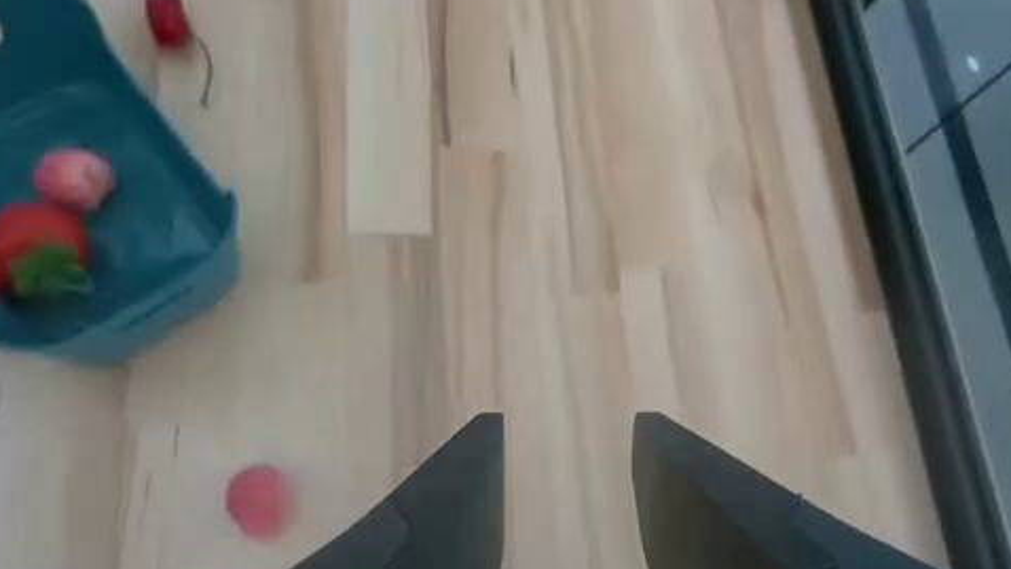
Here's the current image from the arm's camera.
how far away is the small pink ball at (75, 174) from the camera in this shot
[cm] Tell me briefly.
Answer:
Measured from the camera, the small pink ball at (75, 174) is 29.9 cm away.
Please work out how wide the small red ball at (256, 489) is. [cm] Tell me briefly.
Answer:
Measured across, the small red ball at (256, 489) comes to 2.5 cm.
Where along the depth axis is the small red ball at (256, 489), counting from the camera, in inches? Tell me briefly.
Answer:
The small red ball at (256, 489) sits 10.8 in from the camera.
